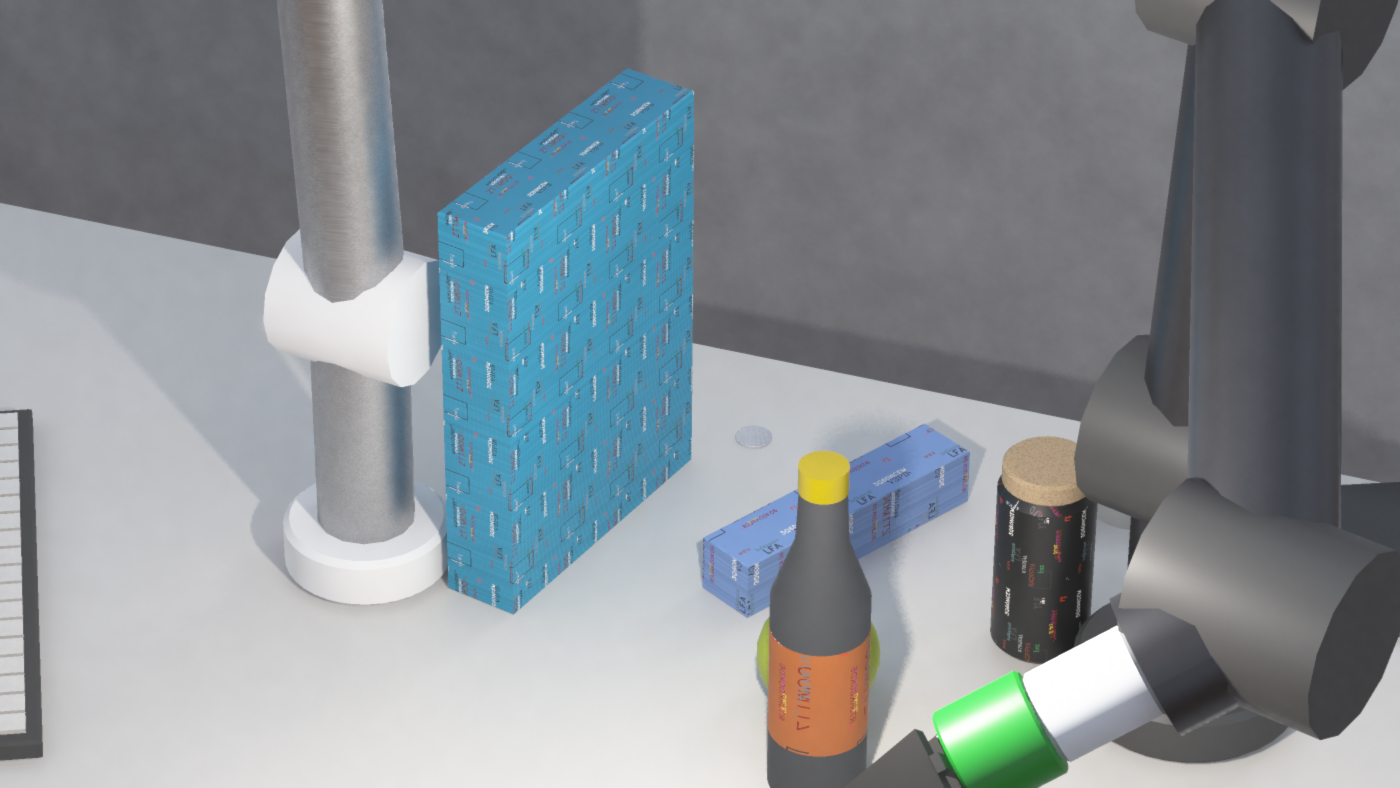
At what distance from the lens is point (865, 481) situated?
3185 mm

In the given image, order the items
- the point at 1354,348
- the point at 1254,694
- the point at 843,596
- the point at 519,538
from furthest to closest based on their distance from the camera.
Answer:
the point at 1354,348
the point at 519,538
the point at 843,596
the point at 1254,694

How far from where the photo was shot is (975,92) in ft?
11.886

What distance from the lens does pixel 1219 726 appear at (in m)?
2.996

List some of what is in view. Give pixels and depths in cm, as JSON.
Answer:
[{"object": "bottle", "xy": [819, 640], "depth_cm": 290.5}, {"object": "box", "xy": [878, 515], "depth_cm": 317.7}]

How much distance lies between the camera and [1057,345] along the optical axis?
3720 millimetres

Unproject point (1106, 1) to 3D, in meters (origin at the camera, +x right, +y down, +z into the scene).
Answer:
(0.290, -0.280, 3.543)

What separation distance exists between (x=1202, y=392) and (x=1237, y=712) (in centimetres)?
38.7

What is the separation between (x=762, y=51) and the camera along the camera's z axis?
12.030ft

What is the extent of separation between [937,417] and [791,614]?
1.449ft

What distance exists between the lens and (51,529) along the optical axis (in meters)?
3.206

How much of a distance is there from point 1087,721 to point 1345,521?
0.630 meters

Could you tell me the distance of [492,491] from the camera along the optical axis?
10.131 feet

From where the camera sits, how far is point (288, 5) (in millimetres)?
2905

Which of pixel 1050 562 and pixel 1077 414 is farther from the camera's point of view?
pixel 1077 414

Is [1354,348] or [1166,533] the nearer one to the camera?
[1166,533]

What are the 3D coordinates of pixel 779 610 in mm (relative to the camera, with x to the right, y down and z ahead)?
(47, 127, 2909)

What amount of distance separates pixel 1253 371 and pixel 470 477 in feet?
2.052
